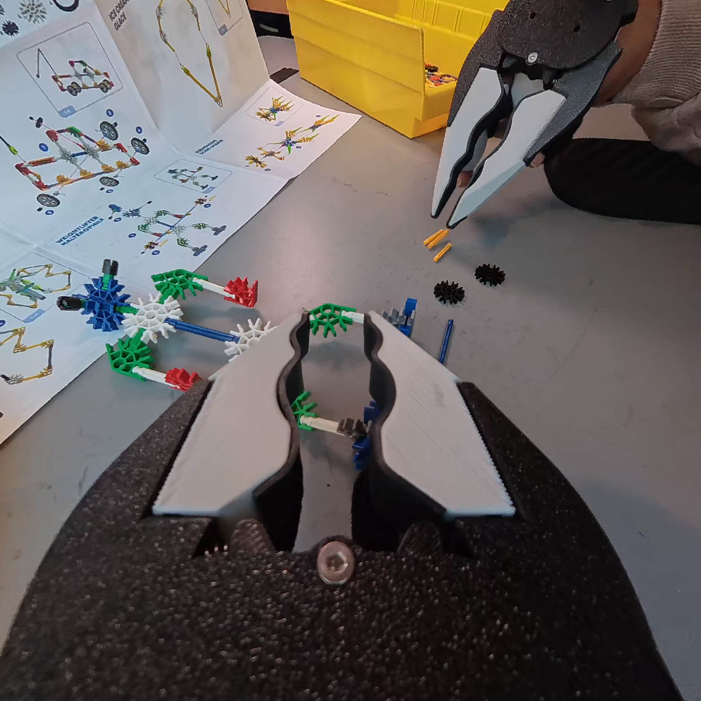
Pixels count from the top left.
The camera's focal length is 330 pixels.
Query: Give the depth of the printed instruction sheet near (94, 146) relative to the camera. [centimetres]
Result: Around 33.4 centimetres.
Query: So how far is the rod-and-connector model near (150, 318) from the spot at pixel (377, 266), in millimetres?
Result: Around 176 millimetres.
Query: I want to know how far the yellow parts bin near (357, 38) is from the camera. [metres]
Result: Around 0.391 metres.
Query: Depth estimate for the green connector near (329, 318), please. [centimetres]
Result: Around 22.4 centimetres.
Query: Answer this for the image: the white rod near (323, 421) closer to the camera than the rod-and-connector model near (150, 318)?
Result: Yes.
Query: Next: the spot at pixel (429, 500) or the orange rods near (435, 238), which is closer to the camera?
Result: The spot at pixel (429, 500).
